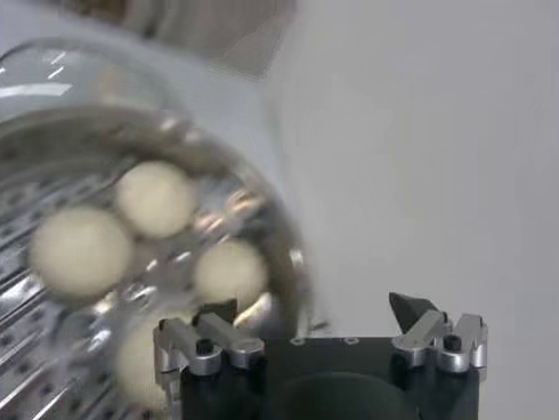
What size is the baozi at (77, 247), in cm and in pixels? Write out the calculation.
Actual size ≈ 7.4 cm
Opposite edges: (53, 215), (108, 288)
Size in the image = √((108 − 53)² + (288 − 215)²) = 91 px
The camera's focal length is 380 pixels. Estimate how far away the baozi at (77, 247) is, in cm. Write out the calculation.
Distance = focal length × actual size / size in the image = 380 × 7.4 / 91 = 30.9 cm
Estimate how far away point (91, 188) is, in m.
0.38
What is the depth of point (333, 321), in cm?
64.5
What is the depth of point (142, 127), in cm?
36.7
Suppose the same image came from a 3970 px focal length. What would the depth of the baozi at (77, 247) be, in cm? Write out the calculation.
Distance = focal length × actual size / size in the image = 3970 × 7.4 / 91 = 322.8 cm
